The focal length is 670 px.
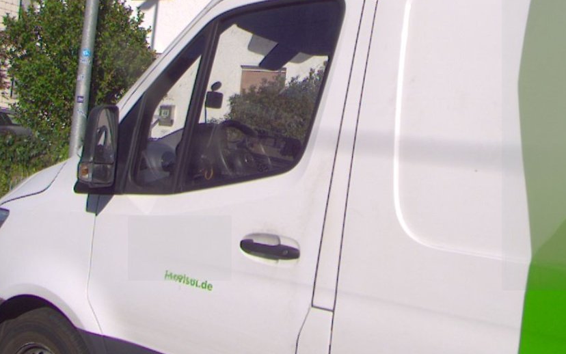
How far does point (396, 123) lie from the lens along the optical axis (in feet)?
6.97

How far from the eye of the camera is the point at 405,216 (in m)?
2.06

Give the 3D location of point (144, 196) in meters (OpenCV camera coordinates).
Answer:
(-0.54, 0.07, 2.65)

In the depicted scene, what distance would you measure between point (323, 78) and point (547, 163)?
0.78 meters

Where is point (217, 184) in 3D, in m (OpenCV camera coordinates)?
(-0.24, 0.03, 2.55)

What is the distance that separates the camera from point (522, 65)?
1.95 meters

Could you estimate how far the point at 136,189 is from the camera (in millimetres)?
2685

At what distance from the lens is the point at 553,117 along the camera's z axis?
6.20 ft

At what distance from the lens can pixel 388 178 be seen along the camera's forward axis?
82.3 inches

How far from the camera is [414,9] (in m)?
2.13

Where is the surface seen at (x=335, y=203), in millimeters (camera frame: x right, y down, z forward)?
(174, 81, 2190)

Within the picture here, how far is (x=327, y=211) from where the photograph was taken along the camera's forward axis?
2.21 meters

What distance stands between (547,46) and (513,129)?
0.25 meters

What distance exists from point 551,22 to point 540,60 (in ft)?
0.39

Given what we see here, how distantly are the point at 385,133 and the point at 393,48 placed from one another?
0.88ft

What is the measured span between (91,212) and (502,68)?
5.60ft

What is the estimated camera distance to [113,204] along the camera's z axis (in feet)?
8.98

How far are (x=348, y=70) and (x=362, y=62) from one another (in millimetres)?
53
